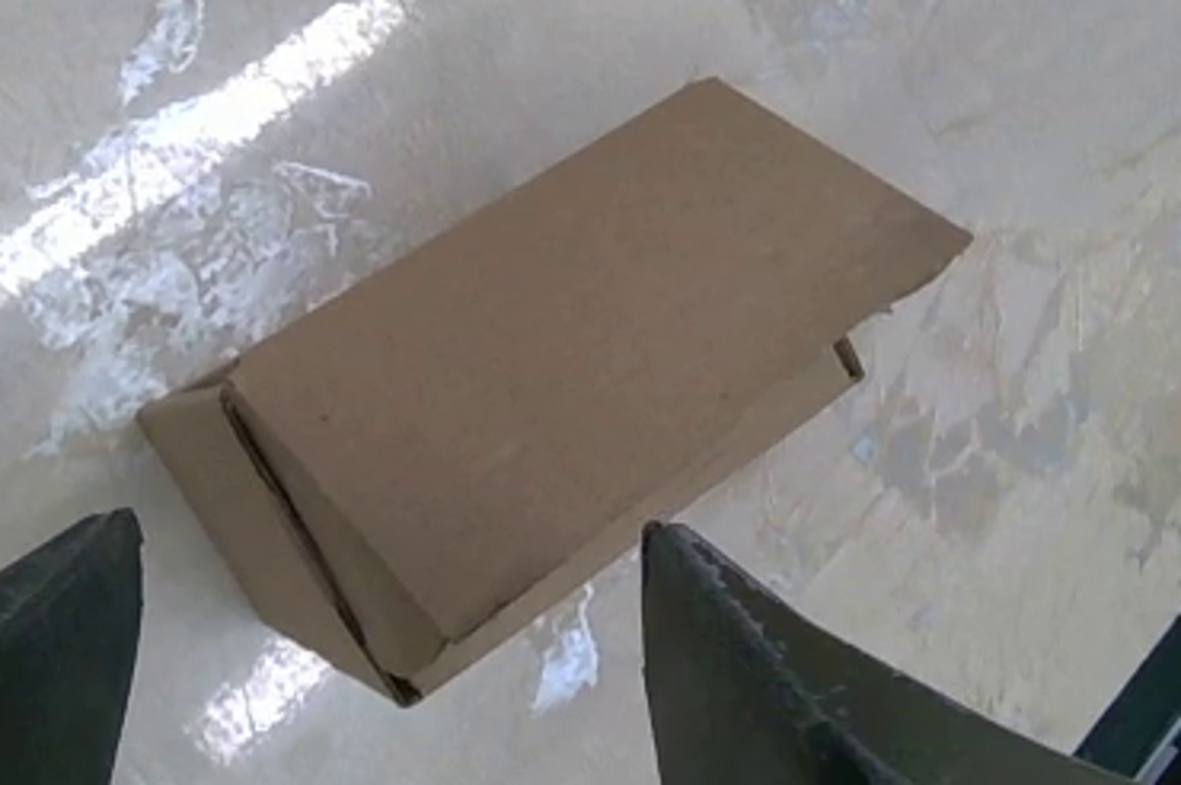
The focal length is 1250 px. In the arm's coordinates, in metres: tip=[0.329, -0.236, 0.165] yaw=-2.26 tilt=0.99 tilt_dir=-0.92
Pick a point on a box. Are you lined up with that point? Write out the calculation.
Box: at (410, 470)
Going straight down, the gripper lands at: (301, 526)
Error right in the picture ~ 0.012 m
Error up in the picture ~ 0.009 m
Picture right, in the arm's axes = (cos(yaw), sin(yaw)) = (cos(-2.26), sin(-2.26)) = (-0.636, -0.772)
Picture up, in the arm's axes = (-sin(yaw), cos(yaw)) = (0.772, -0.636)
Move = error right * picture right + error up * picture up = 0.012 * (-0.636, -0.772) + 0.009 * (0.772, -0.636) = (-0.001, -0.015) m
Target = tip + move = (0.329, -0.236) + (-0.001, -0.015) = (0.328, -0.251) m
Length of the move = sqrt((-0.001)**2 + (-0.015)**2) = 0.015 m
Lined up (within 0.02 m)? 0.015 < 0.02, so yes
